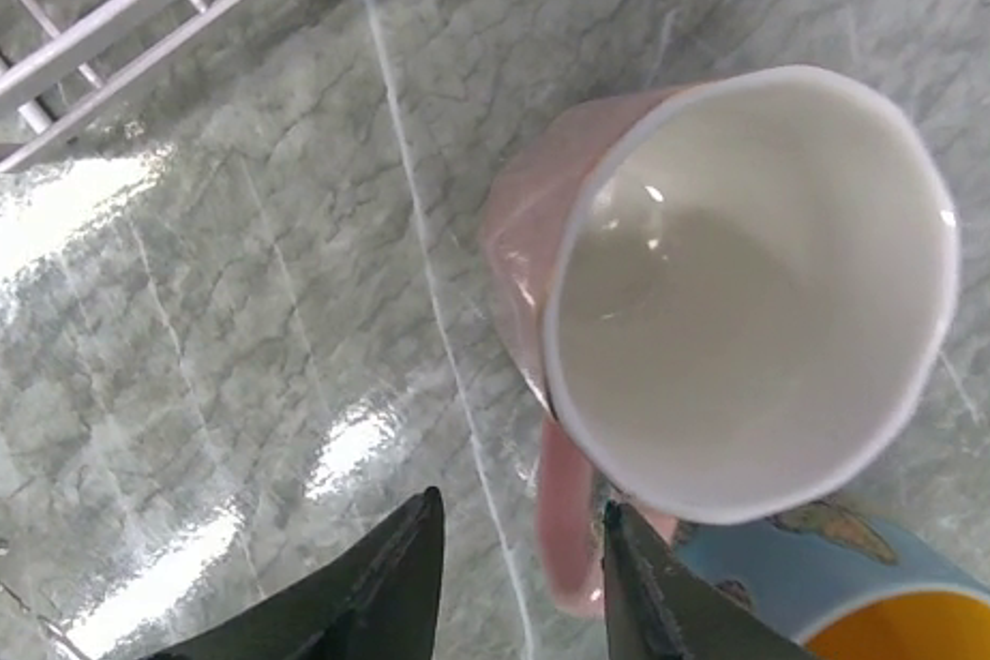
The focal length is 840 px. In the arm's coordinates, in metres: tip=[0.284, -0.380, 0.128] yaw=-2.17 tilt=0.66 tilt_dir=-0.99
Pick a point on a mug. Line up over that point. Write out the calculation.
Mug: pixel (761, 326)
Where the gripper would land: (433, 375)
Gap right in the image ≈ 0.068 m
Gap up in the image ≈ 0.025 m
Image right, in the arm's axes = (cos(yaw), sin(yaw)) = (cos(-2.17), sin(-2.17)) = (-0.564, -0.826)
Image up, in the arm's axes = (-sin(yaw), cos(yaw)) = (0.826, -0.564)
Move = gap right × image right + gap up × image up = 0.068 × (-0.564, -0.826) + 0.025 × (0.826, -0.564) = (-0.018, -0.070) m
New position = tip + move = (0.284, -0.380) + (-0.018, -0.070) = (0.266, -0.450) m
Length of the move = √((-0.018)² + (-0.070)²) = 0.072 m
Lined up before moving (within 0.02 m)? 0.072 ≥ 0.02, so no
